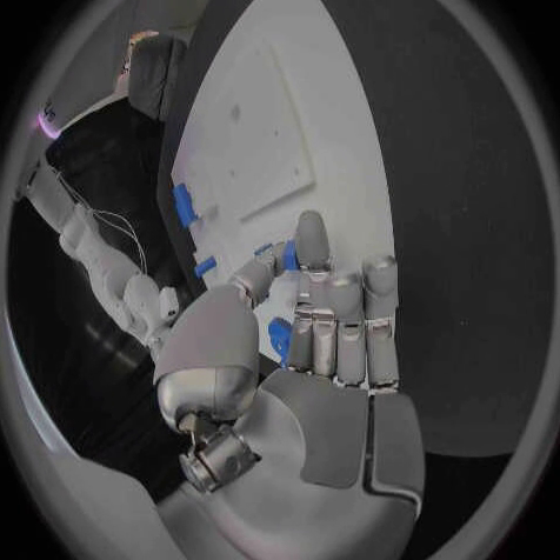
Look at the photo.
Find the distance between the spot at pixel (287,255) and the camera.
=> About 127mm
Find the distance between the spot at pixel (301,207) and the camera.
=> About 129mm
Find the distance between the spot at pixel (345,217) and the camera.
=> About 110mm
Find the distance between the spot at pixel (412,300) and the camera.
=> About 103mm
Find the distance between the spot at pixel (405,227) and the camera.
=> About 89mm
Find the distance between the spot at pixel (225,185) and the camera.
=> About 171mm
